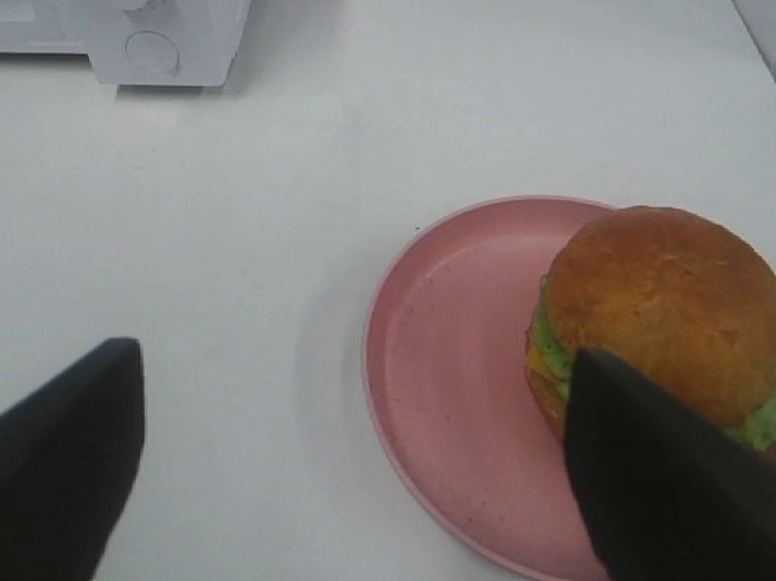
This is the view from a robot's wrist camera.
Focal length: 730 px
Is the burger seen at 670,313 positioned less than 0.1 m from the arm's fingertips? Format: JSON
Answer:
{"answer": false}
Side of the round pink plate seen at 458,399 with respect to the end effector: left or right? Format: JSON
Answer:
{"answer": "right"}
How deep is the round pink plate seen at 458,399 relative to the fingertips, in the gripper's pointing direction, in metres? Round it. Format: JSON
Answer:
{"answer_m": 0.21}
